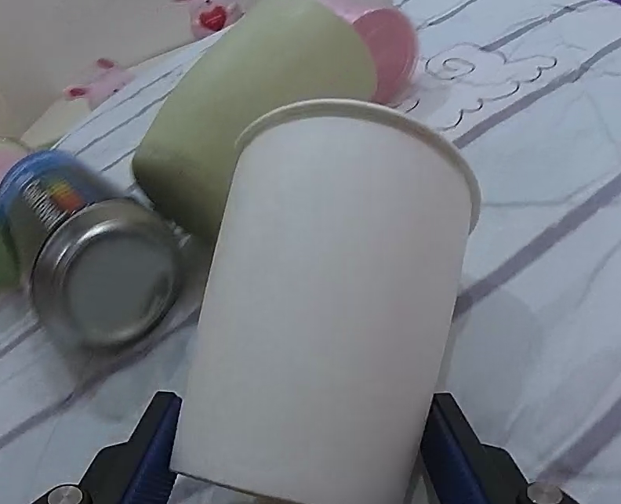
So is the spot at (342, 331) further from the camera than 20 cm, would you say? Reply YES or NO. NO
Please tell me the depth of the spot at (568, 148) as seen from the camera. roughly 17.2 cm
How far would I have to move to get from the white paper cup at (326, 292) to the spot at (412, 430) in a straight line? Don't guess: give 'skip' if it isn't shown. roughly 3.5 cm
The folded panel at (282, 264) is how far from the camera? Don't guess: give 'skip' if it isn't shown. skip
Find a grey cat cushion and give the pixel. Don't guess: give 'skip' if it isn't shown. skip
